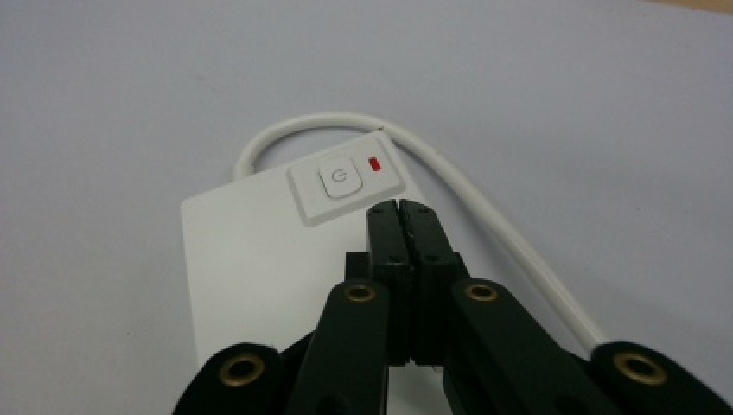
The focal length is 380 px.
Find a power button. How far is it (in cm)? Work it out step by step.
Location: (337, 170)
Endpoints: (323, 185), (354, 169)
Apparent span = √((354 − 323)² + (185 − 169)²) = 35 px
Actual span ≈ 1.3 cm
Distance = focal length × actual span ÷ apparent span = 380 × 1.3 ÷ 35 = 14.1 cm
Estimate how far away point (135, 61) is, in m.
0.242
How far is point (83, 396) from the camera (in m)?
0.129
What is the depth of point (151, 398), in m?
0.126
